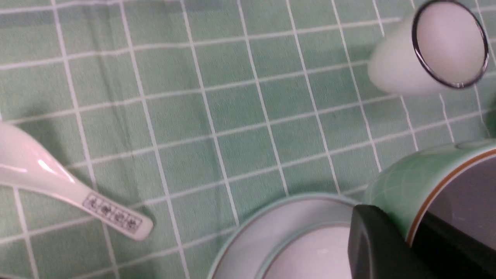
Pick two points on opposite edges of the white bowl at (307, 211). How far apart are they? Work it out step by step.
Actual size ≈ 12.0 cm
Opposite edges: (212, 265), (349, 199)
Size in pixels = √((349 − 212)² + (265 − 199)²) = 152 px
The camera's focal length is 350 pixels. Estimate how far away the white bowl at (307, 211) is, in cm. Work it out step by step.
Depth = focal length × actual size / size in pixels = 350 × 12.0 / 152 = 27.6 cm
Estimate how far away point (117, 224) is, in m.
0.237
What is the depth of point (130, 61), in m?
0.252
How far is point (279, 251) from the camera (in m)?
0.263
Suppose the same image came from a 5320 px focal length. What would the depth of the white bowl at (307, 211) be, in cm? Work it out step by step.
Depth = focal length × actual size / size in pixels = 5320 × 12.0 / 152 = 420.0 cm
